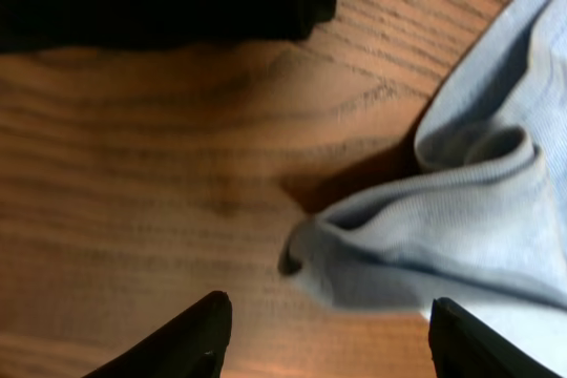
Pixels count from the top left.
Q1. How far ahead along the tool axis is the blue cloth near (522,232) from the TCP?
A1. Looks like 2.8 cm.

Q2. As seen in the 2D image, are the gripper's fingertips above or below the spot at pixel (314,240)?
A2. The gripper's fingertips appear below the spot at pixel (314,240) in the 2D image.

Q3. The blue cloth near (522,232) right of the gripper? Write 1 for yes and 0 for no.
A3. 1

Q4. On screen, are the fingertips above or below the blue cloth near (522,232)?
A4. The fingertips appear below the blue cloth near (522,232) in the 2D image.

